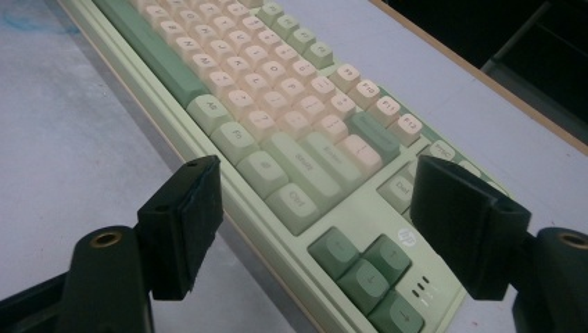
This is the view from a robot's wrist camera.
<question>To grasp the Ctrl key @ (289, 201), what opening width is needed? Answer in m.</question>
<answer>0.022 m.</answer>
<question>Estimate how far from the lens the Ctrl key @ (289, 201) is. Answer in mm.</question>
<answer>143 mm.</answer>
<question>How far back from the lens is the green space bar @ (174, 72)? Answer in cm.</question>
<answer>17.4 cm.</answer>
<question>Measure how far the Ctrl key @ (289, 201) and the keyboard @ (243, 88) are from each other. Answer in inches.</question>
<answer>3.3 in.</answer>
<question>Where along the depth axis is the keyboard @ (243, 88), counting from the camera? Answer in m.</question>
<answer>0.187 m.</answer>
